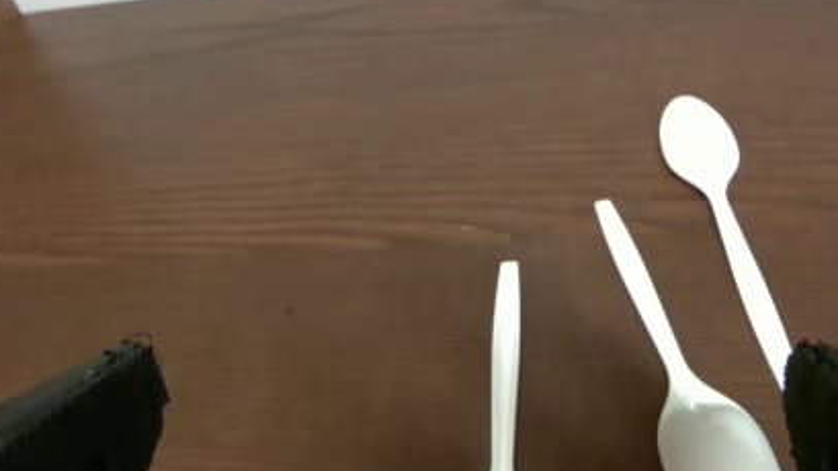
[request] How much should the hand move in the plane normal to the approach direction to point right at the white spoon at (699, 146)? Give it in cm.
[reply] 12cm to the right; 8cm down
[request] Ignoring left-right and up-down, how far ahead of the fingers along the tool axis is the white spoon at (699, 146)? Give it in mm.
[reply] 242mm
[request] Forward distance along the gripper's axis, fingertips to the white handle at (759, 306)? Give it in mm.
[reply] 147mm
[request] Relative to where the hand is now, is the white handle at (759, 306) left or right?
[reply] right
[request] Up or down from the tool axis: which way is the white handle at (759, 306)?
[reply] down
